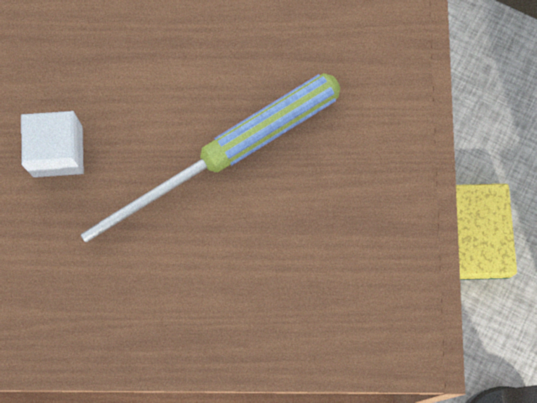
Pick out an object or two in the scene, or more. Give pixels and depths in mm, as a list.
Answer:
- cube (52, 143): 423 mm

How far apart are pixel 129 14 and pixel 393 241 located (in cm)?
16.9

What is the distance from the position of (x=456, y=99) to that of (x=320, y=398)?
519 millimetres

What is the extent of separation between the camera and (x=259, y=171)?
0.44m

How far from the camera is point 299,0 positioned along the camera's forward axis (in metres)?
0.47

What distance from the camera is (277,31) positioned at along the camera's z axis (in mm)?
461

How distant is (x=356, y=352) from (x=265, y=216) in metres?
0.07

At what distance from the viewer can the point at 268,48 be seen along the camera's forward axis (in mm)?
459

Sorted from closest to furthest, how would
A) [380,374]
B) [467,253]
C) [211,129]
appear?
[380,374]
[211,129]
[467,253]

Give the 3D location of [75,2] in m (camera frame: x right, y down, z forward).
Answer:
(-0.095, -0.098, 0.466)

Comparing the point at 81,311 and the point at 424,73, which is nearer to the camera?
the point at 81,311

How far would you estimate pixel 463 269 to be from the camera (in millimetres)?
947

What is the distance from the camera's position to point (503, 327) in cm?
96.0

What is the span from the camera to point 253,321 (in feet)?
1.40

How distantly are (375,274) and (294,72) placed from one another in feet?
0.34

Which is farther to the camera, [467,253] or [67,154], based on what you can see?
[467,253]

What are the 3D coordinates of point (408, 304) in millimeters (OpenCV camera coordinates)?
(63, 47, 428)

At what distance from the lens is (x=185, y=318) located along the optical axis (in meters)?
0.43
